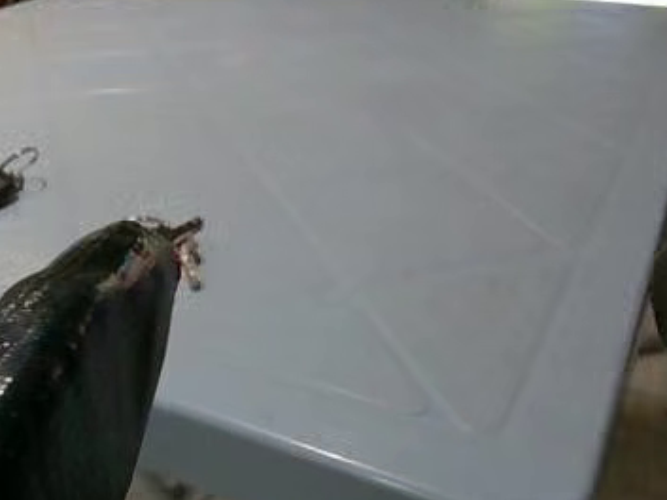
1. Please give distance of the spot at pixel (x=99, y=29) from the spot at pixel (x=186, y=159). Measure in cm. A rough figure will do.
41cm
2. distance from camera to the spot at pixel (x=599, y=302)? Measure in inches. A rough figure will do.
14in
